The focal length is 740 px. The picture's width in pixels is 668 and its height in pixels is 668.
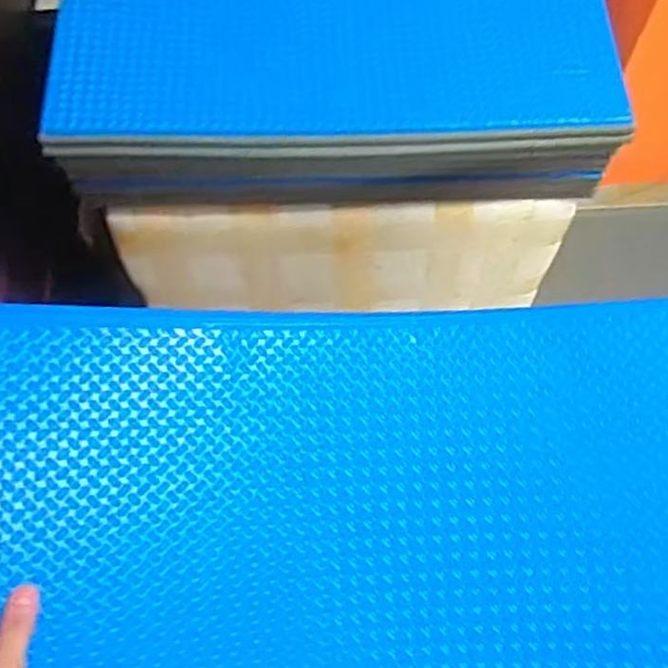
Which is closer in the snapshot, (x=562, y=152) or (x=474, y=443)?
(x=474, y=443)

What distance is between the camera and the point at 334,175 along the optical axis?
2.886ft

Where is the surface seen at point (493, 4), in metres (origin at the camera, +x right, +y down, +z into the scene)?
(0.185, -0.380, 0.851)

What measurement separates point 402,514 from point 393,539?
0.019 metres

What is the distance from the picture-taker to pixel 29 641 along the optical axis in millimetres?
463

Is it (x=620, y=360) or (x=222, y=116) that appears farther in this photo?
(x=222, y=116)

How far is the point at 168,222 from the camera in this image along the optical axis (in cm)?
92.1

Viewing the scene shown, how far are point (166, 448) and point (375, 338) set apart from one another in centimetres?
17.7

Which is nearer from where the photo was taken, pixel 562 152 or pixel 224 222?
pixel 562 152

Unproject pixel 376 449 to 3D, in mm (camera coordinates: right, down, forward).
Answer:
(34, 90, 572)

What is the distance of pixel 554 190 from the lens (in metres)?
0.899

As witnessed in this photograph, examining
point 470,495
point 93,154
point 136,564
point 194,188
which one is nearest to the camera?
point 136,564

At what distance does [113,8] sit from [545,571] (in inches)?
28.68

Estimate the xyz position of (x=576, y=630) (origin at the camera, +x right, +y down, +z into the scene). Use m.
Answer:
(0.177, 0.217, 0.531)

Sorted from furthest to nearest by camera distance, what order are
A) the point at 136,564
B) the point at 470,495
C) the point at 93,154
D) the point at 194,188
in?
1. the point at 194,188
2. the point at 93,154
3. the point at 470,495
4. the point at 136,564

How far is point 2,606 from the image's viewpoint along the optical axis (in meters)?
0.471

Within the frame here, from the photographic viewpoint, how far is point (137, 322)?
21.90 inches

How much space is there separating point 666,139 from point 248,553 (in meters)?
1.568

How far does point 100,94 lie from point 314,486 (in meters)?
0.482

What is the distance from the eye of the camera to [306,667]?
1.747 feet

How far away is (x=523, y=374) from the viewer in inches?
22.45

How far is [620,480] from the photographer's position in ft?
1.773

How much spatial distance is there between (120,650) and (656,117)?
5.471 feet
